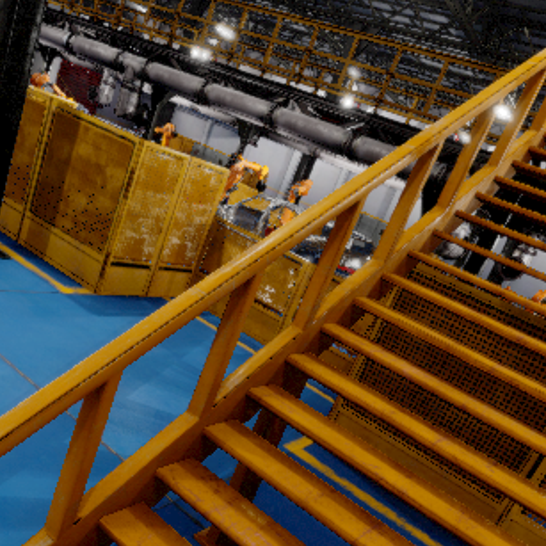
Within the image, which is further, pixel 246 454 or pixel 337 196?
pixel 337 196

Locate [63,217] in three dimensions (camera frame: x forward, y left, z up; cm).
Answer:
(872, 318, 76)

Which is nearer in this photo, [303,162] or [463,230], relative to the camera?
[463,230]

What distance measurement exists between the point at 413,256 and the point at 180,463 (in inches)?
92.6

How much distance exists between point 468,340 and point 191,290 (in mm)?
3966

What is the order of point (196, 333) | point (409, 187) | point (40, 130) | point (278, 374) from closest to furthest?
point (278, 374)
point (409, 187)
point (196, 333)
point (40, 130)

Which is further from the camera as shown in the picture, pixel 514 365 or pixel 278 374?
pixel 514 365

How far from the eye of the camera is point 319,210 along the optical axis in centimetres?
309

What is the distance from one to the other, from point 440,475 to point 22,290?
5.51 meters

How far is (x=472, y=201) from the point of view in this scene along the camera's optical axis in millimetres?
5035

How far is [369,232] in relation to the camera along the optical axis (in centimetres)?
2146

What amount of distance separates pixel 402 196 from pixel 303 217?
123 cm

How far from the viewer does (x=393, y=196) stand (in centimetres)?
3665

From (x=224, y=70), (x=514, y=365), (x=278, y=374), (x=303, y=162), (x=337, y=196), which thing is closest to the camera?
(x=337, y=196)

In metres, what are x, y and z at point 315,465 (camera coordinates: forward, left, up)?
(5.71, -0.45, -2.03)

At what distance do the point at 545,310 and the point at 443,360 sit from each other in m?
1.94

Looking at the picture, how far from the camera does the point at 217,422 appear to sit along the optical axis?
308 centimetres

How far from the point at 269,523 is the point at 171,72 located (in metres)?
13.2

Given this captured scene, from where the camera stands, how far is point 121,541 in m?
2.45

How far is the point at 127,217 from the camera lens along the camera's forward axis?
8.22 metres

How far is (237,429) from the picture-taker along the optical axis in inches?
122

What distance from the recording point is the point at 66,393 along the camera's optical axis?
80.8 inches

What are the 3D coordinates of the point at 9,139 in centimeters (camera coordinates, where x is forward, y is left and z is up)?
(787, 353, 170)
